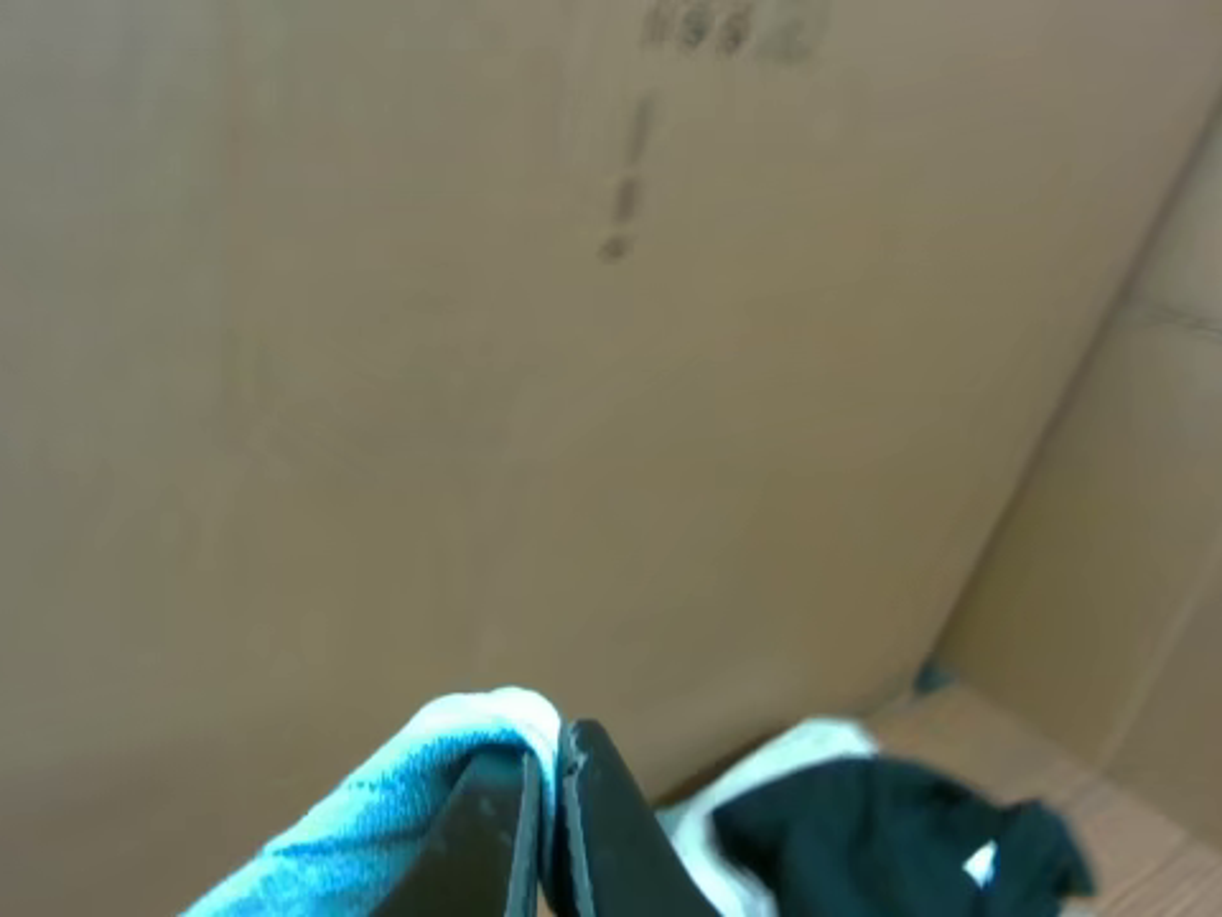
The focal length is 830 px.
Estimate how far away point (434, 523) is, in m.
0.432
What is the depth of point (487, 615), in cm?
49.2
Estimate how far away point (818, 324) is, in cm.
53.3
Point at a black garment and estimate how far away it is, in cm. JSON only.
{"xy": [861, 831], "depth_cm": 61.7}
